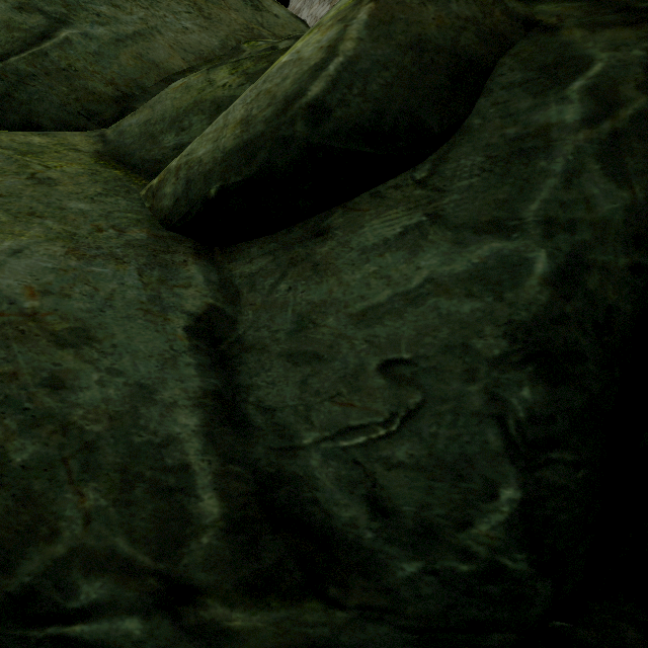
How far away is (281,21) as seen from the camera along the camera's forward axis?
2.36 metres

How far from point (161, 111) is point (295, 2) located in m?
14.9

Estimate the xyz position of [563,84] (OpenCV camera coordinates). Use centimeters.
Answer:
(52, -52, 70)

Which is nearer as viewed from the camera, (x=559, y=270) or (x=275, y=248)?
(x=559, y=270)

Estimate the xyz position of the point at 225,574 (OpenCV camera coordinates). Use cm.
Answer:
(-19, 48, 63)

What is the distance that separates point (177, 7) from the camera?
81.2 inches

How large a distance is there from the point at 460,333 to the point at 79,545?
863 millimetres

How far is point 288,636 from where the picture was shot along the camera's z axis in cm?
60

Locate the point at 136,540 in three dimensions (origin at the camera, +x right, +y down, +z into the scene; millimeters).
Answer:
(-371, 427, 640)

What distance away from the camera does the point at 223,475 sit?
0.73 metres

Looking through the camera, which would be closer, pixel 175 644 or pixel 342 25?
pixel 175 644

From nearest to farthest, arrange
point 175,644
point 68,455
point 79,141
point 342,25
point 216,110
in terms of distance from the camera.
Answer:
point 175,644 < point 68,455 < point 342,25 < point 216,110 < point 79,141

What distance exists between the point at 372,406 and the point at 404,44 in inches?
33.3

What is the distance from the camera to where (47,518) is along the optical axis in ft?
2.13

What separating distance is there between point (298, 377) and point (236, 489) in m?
0.28

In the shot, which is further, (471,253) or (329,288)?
(329,288)

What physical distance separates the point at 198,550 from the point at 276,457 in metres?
0.23

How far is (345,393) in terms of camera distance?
2.38ft

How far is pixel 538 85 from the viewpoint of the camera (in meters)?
0.72

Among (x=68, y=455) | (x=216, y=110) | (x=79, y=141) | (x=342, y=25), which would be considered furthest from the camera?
(x=79, y=141)

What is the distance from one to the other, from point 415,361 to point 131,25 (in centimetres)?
258

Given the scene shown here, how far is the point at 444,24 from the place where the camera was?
769 millimetres

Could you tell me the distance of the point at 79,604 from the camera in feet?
1.94
